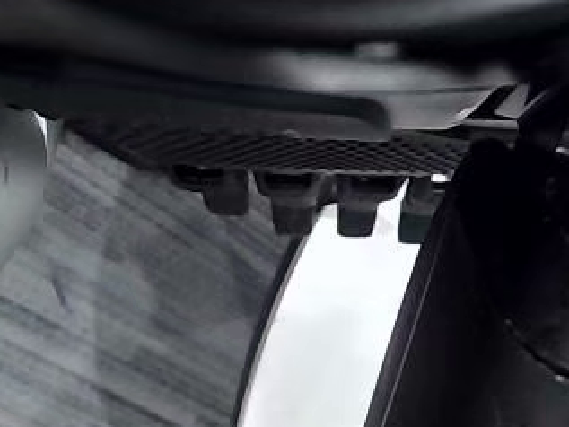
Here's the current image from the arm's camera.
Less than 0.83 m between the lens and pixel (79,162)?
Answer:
Yes.
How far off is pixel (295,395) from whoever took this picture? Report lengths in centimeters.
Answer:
27.9 cm.
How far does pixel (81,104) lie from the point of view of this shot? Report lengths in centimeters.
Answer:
6.6 cm.
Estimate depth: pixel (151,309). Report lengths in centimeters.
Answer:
64.4 cm.
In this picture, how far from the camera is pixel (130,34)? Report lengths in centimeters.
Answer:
5.6 cm.
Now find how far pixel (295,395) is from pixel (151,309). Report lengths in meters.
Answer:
0.398 m.
